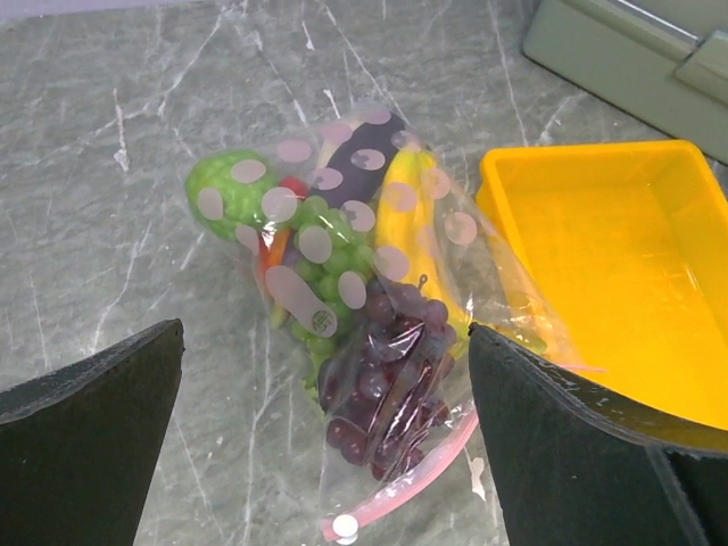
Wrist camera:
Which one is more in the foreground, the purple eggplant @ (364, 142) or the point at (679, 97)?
purple eggplant @ (364, 142)
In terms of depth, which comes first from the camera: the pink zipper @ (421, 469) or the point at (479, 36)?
pink zipper @ (421, 469)
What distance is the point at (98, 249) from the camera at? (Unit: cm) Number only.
42.8
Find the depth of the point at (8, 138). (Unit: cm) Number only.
45.5
